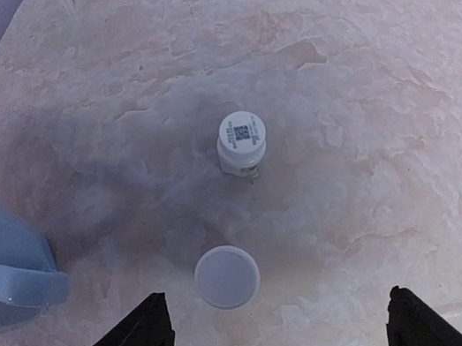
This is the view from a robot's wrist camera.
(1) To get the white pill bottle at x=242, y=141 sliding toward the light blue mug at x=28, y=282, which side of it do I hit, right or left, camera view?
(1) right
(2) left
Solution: 1
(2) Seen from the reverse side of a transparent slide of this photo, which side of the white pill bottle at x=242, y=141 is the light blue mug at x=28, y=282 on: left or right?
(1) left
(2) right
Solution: 2
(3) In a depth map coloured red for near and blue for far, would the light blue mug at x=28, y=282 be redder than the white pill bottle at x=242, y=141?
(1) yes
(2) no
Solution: 1
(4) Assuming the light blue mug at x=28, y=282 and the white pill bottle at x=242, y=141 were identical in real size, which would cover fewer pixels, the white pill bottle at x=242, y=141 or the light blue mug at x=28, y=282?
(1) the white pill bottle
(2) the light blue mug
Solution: 1
